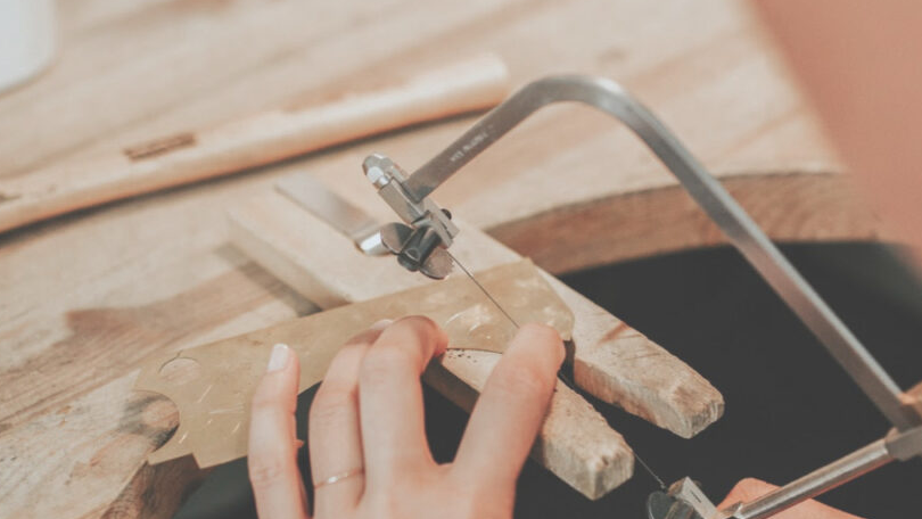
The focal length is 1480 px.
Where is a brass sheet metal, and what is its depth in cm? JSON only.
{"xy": [319, 337], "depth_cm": 48.1}
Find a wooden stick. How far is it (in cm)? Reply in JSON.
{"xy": [195, 157], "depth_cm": 55.5}
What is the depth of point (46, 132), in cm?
58.9
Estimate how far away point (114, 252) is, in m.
0.534
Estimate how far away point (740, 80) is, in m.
0.618
